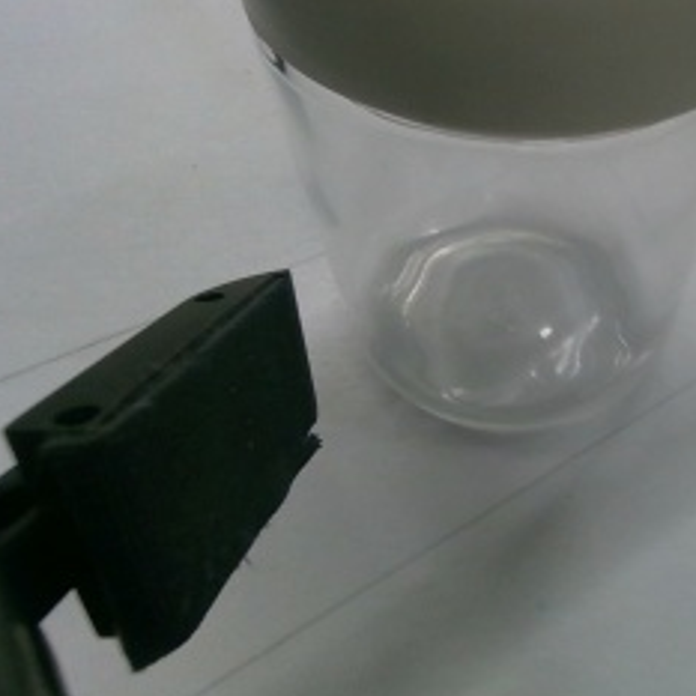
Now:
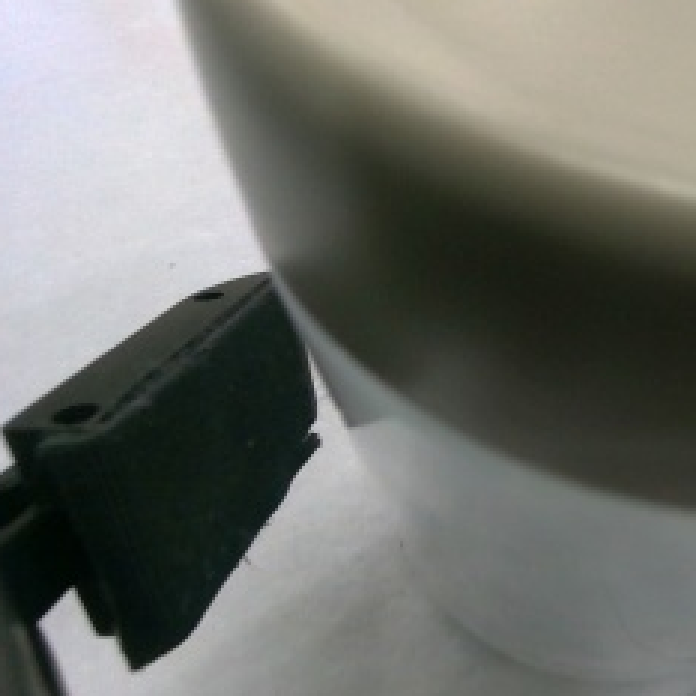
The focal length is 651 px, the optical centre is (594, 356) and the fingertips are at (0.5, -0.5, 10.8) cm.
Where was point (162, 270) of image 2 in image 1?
[185, 171]
